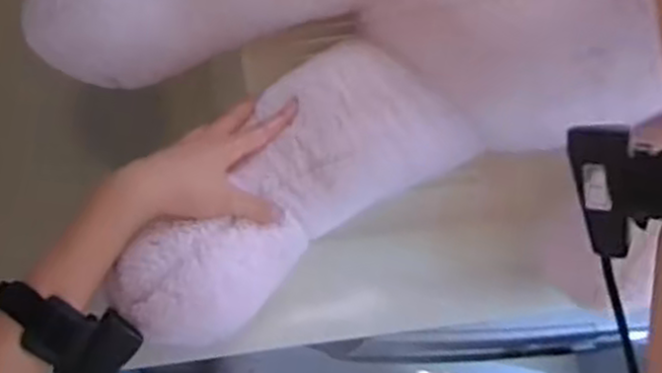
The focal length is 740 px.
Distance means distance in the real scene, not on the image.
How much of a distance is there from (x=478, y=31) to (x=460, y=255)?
269mm

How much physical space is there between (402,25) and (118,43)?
0.228 m

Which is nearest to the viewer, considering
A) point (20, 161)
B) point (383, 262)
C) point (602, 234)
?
point (602, 234)

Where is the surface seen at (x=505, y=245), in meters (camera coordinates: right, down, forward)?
(0.152, 0.050, 0.752)

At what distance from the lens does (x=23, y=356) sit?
44.6 centimetres

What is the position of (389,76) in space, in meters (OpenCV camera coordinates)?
(0.042, -0.087, 0.596)

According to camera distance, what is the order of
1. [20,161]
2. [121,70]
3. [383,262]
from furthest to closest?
[20,161] > [383,262] > [121,70]

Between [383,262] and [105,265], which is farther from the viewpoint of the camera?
[383,262]

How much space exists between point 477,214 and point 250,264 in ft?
0.936

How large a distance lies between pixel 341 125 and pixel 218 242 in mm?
139

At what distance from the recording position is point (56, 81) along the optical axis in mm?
850

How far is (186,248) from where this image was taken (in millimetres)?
509

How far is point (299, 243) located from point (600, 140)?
0.762 ft

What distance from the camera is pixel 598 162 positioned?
1.489 ft

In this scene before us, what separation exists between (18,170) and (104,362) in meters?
0.445

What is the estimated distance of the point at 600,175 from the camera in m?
0.453

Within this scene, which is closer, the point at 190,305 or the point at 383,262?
the point at 190,305

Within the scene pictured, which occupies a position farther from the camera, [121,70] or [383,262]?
[383,262]

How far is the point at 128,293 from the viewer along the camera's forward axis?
50.4cm

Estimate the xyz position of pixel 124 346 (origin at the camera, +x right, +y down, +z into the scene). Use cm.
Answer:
(-14.0, 10.9, 50.0)

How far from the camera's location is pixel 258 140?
22.55 inches

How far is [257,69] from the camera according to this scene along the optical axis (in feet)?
2.240

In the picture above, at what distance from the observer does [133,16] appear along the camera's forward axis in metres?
0.583
